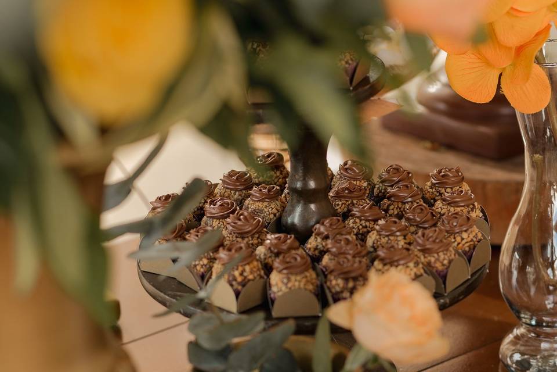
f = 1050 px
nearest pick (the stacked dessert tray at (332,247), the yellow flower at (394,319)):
yellow flower
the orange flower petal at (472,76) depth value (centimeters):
78.8
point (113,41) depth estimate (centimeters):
47.5
